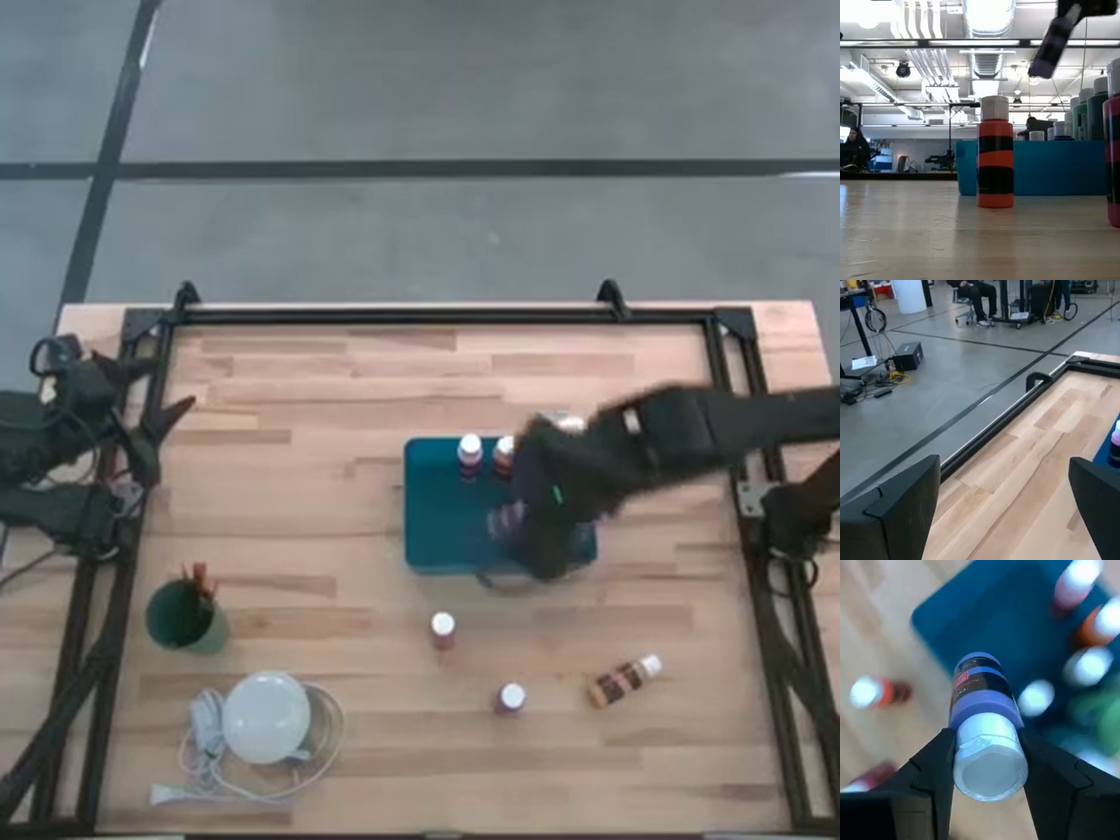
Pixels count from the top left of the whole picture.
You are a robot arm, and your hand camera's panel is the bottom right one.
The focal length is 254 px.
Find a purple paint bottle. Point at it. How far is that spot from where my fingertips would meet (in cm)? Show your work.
Where the fingertips would meet: pixel (992, 741), depth ≈ 10.9 cm
Purple paint bottle: pixel (983, 728), depth ≈ 9.0 cm
Forward = object depth - fingertip depth = 9.0 - 10.9 = -1.9 cm
Right of the fingertips ≈ -0.5 cm
Down from the fingertips ≈ -0.8 cm
Distance = √(forward² + right² + down²) = √((-1.9)² + (-0.5)² + (-0.8)²) = 2.1 cm
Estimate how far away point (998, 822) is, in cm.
34.0
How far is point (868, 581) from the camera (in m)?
0.363
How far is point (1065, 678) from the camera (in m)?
0.314
